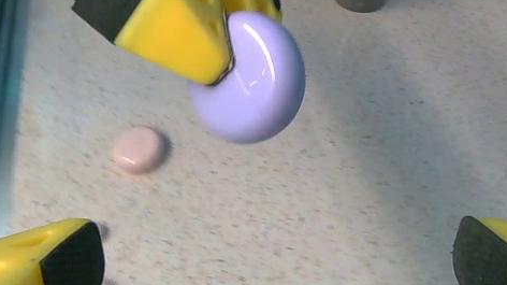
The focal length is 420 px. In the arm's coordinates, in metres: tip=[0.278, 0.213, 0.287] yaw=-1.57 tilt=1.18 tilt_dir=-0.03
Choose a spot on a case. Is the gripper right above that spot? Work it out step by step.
Case: at (249, 80)
Spot straight below the gripper: below the image
Gap right in the image ≈ -0.008 m
Gap up in the image ≈ 0.062 m
Image right, in the arm's axes = (cos(yaw), sin(yaw)) = (cos(-1.57), sin(-1.57)) = (0.001, -1.000)
Image up, in the arm's axes = (-sin(yaw), cos(yaw)) = (1.000, 0.001)
Move = gap right × image right + gap up × image up = -0.008 × (0.001, -1.000) + 0.062 × (1.000, 0.001) = (0.062, 0.008) m
New position = tip + move = (0.278, 0.213) + (0.062, 0.008) = (0.340, 0.221) m
Length of the move = √(0.062² + 0.008²) = 0.063 m
Lined up (within 0.02 m)? 0.063 ≥ 0.02, so no
